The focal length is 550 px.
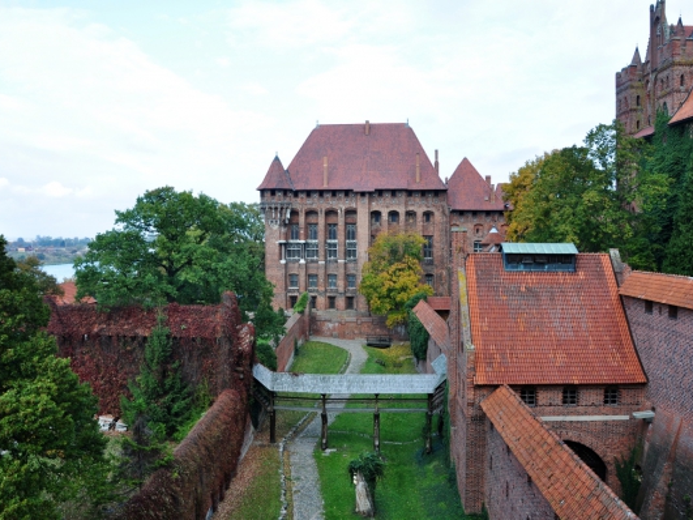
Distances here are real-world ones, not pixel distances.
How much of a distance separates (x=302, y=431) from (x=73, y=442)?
1454 centimetres

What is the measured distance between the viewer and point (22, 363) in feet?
35.8

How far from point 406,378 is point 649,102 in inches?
1022

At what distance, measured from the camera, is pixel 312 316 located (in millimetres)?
48022

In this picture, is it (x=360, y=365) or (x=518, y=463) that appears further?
(x=360, y=365)

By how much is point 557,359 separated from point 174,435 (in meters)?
14.2

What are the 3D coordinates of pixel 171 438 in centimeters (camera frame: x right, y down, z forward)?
(-686, 699, 2130)

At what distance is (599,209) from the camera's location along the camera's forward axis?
1098 inches

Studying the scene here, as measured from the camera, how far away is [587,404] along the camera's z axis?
17231 mm

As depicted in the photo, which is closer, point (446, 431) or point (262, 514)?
point (262, 514)

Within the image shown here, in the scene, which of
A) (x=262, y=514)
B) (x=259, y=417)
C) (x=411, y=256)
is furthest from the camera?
(x=411, y=256)

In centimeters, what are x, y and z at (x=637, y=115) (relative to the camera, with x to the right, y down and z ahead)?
(1955, -969, 3697)

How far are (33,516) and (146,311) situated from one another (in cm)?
1436

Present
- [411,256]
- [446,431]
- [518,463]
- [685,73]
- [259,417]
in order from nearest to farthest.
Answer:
[518,463]
[446,431]
[259,417]
[685,73]
[411,256]

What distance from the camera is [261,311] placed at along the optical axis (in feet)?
93.7

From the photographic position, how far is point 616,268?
63.4 feet

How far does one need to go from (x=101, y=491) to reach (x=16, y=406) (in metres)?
3.15

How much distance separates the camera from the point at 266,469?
69.1ft

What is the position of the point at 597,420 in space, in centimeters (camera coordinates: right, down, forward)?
(784, 500, 1720)

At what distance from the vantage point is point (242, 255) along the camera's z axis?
28605mm

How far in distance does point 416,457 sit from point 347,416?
18.7 ft

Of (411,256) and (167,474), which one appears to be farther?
(411,256)

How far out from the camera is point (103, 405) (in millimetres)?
24037
